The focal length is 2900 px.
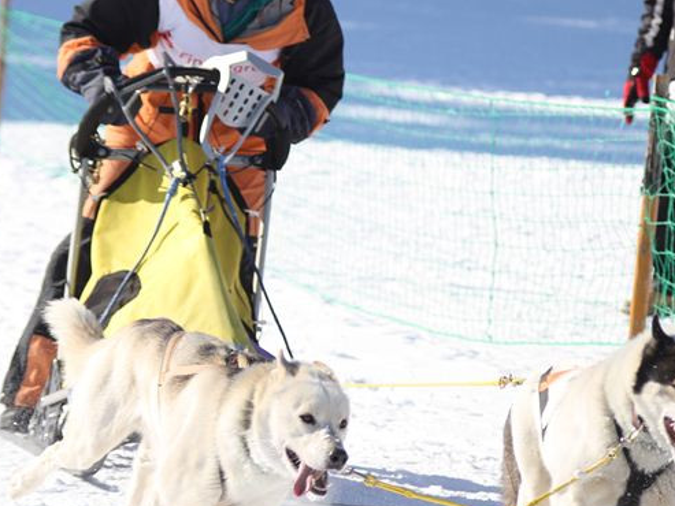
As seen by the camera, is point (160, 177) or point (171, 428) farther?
point (160, 177)

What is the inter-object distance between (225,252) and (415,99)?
15.2 metres

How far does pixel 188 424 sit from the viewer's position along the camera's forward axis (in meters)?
6.79

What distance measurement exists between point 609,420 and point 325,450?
1008mm

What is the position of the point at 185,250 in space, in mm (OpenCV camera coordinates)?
(-441, -6, 8398)

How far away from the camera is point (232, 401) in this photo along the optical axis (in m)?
6.62

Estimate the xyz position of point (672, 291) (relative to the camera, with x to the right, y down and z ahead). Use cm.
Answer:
(144, 17, 1252)

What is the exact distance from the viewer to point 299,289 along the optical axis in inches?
575

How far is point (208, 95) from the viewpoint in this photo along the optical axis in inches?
361

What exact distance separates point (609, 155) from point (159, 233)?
11.4 metres

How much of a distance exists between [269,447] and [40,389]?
309 cm

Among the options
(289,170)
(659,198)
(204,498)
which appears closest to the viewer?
(204,498)

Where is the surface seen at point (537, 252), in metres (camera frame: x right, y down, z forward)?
(1.08, 0.00, 15.76)

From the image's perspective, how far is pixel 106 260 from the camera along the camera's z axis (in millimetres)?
9017

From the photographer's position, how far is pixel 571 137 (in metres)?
20.9

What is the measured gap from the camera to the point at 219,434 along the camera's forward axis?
6.60 meters

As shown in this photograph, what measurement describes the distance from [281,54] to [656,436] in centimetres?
306

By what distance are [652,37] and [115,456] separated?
4772mm

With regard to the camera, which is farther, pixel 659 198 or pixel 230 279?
pixel 659 198

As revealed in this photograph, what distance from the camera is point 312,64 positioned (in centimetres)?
940

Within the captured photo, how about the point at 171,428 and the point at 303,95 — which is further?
the point at 303,95

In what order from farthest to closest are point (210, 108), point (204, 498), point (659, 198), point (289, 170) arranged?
point (289, 170), point (659, 198), point (210, 108), point (204, 498)

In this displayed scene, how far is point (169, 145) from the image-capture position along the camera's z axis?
9097 millimetres
